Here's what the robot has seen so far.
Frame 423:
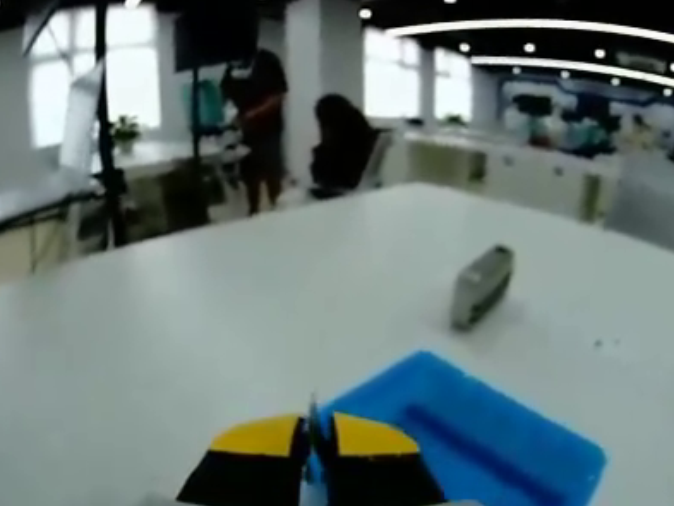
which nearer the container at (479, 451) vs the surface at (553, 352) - The container at (479, 451).
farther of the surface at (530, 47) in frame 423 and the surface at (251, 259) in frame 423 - The surface at (530, 47) in frame 423.
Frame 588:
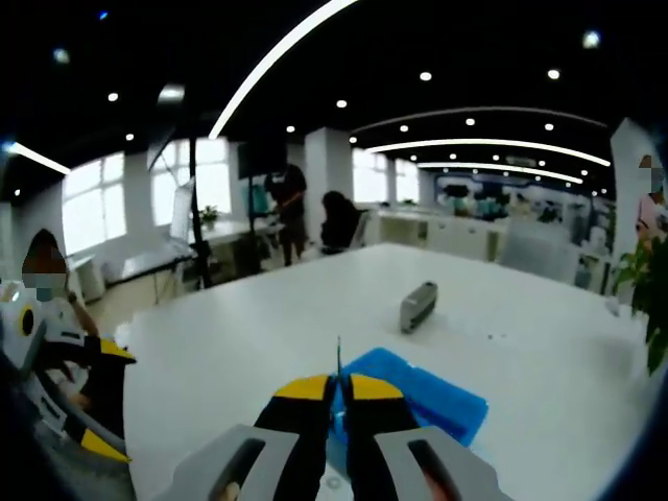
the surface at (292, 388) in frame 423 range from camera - 12 in.
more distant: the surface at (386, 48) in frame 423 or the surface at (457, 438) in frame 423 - The surface at (386, 48) in frame 423.
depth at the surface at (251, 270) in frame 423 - 21 in.
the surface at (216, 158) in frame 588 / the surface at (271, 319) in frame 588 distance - 173 in.
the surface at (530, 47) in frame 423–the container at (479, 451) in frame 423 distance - 234 in.
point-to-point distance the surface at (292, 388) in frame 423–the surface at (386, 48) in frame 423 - 212 in.
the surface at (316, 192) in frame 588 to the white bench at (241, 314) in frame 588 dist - 150 in.
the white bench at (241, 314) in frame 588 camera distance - 19 in.
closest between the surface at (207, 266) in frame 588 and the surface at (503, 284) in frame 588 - The surface at (503, 284) in frame 588.
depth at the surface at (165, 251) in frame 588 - 28 in.
